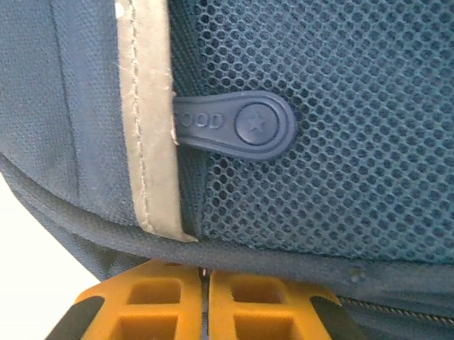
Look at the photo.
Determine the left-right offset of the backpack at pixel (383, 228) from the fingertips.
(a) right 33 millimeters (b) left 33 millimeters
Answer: a
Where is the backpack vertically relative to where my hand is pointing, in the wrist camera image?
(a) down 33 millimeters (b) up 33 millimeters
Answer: b
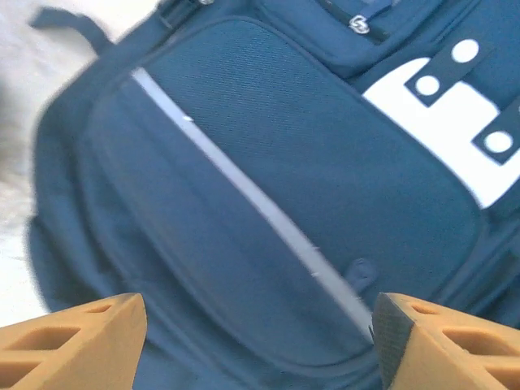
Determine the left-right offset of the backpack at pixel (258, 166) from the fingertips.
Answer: left 3 millimeters
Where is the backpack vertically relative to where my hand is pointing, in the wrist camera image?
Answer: up 4 millimeters
